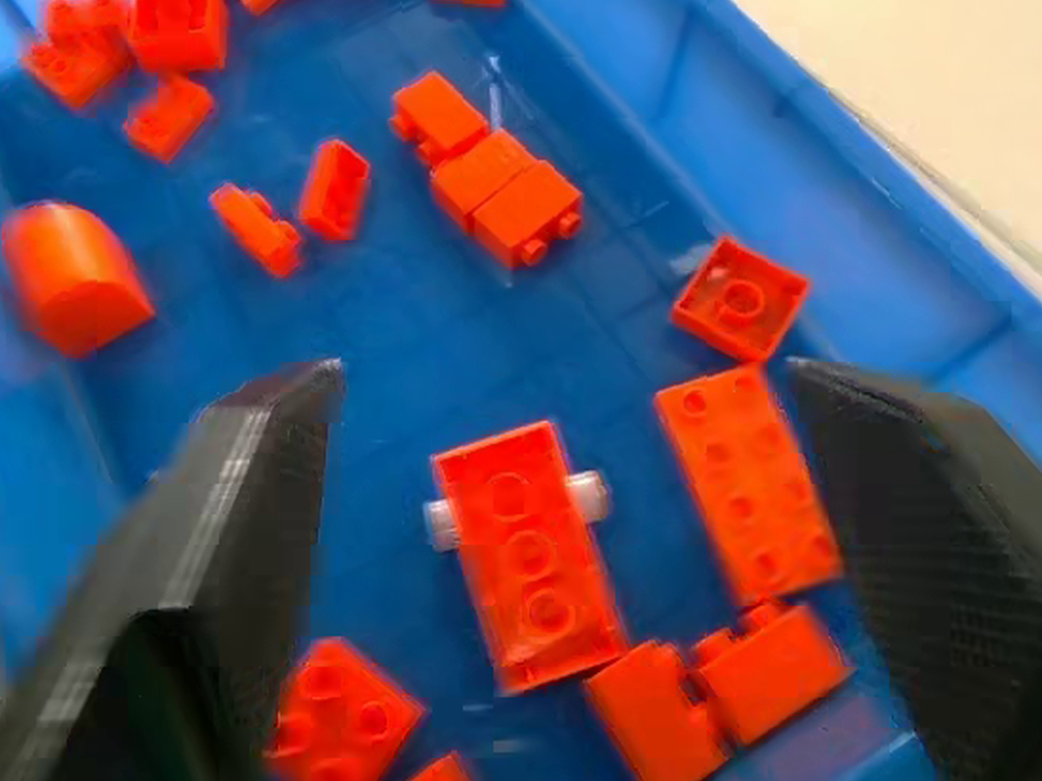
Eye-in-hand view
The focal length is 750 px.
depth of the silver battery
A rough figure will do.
0.18 m.
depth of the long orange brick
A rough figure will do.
0.17 m.
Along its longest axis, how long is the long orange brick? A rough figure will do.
0.06 m.
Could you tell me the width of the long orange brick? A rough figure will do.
0.03 m.
